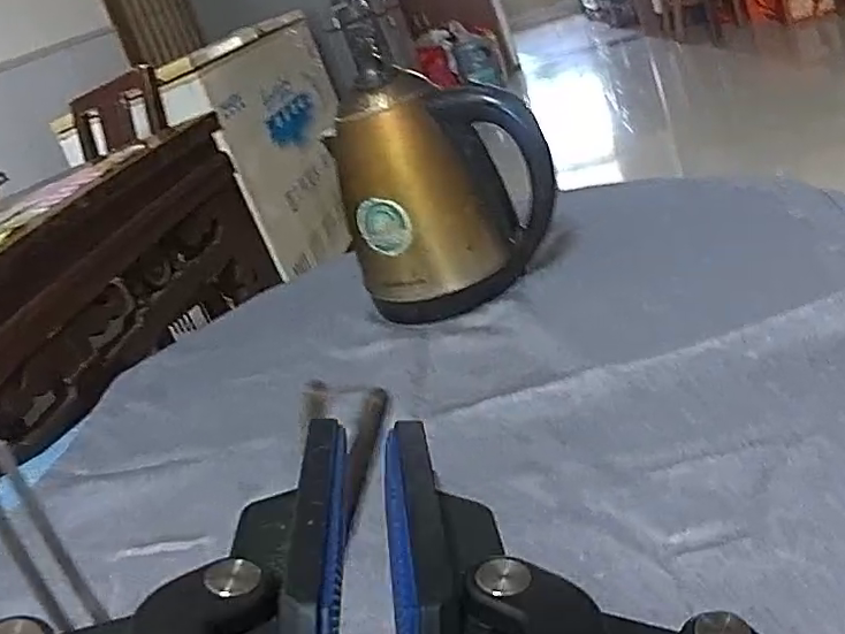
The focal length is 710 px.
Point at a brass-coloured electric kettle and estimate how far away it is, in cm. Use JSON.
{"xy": [435, 235], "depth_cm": 60.5}
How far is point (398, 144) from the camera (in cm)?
59.6
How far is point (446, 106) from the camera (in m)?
0.591
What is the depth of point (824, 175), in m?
1.759
